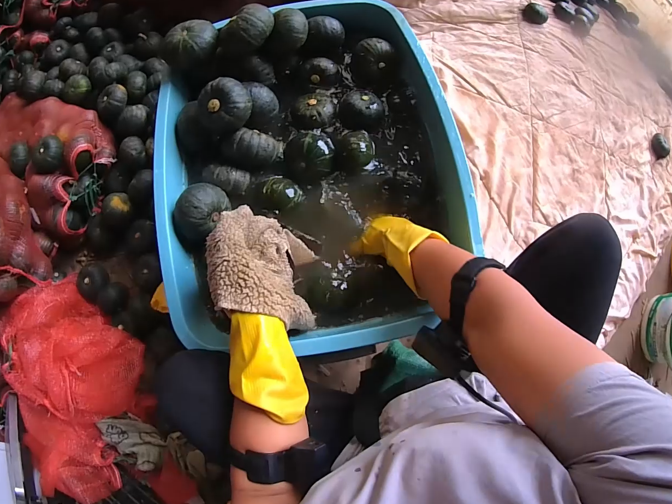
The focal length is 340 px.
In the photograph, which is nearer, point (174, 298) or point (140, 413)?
point (174, 298)

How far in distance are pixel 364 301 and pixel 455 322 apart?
0.21 m

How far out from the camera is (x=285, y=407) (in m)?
0.31

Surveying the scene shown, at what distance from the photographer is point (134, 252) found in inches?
28.46

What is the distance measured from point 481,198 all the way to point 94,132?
99.4 cm

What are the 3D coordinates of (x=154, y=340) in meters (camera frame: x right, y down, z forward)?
(-0.415, 0.202, 0.674)

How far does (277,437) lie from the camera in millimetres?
302

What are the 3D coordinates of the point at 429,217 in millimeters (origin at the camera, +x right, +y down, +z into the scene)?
(149, -55, 519)

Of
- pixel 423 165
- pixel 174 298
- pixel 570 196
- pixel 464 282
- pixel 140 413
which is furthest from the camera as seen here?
pixel 570 196

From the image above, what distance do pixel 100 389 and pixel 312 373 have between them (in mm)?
496

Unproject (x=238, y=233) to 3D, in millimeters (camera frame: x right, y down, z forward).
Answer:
(-112, -21, 374)

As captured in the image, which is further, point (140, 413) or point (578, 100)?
point (578, 100)

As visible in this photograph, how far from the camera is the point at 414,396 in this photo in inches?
14.83

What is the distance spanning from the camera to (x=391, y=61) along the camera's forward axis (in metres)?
0.52

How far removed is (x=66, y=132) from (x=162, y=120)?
1.383 ft

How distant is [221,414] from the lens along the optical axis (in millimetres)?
327

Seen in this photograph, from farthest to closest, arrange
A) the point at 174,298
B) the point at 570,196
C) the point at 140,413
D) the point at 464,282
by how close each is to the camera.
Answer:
the point at 570,196, the point at 140,413, the point at 174,298, the point at 464,282

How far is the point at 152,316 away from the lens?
2.213ft

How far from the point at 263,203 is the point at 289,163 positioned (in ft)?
0.25

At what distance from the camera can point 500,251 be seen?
73.1 centimetres

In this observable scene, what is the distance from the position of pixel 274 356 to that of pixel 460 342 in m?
0.19

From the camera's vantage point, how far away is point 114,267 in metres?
0.75
